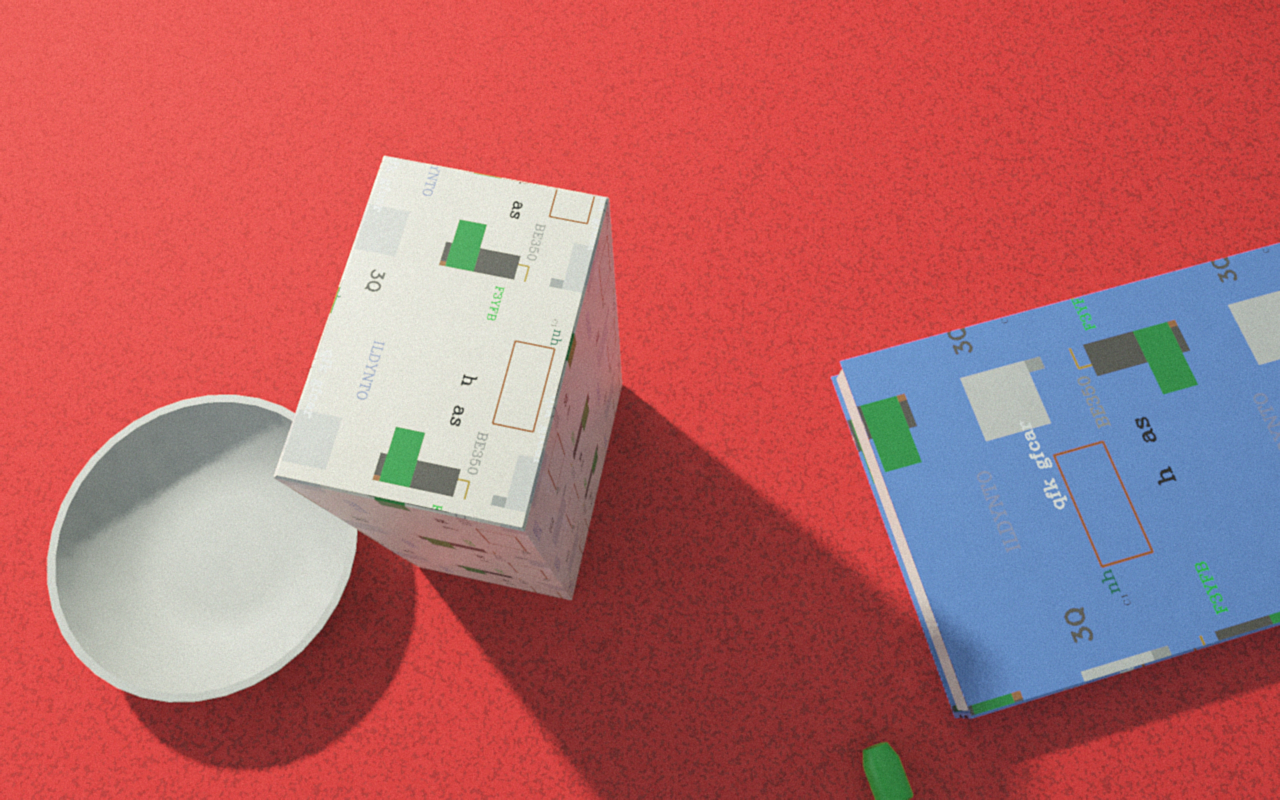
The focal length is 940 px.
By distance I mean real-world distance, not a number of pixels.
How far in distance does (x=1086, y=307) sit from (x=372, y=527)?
0.308 m

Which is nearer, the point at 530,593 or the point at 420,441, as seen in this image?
the point at 420,441

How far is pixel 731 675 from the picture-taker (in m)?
0.377

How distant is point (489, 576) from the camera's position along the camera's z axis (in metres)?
0.365

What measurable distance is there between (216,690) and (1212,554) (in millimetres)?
387

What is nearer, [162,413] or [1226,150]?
[162,413]

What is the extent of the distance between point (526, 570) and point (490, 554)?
0.025 meters

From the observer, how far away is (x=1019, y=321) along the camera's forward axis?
40.1cm

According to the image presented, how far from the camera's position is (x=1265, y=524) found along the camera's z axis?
374mm

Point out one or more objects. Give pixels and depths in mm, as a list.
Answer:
- box (466, 377): 247 mm

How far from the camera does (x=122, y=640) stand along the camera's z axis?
1.204ft

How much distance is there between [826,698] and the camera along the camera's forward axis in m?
0.374

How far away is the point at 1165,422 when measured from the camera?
0.387 m

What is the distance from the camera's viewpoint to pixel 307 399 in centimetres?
24.5

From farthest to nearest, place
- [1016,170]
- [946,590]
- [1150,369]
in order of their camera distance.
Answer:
[1016,170], [1150,369], [946,590]

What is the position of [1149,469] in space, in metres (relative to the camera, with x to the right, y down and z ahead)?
(0.207, 0.028, 0.381)

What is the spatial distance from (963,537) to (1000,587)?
2.3cm

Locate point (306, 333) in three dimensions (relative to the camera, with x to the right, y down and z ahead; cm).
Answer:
(-15.1, -3.0, 42.4)
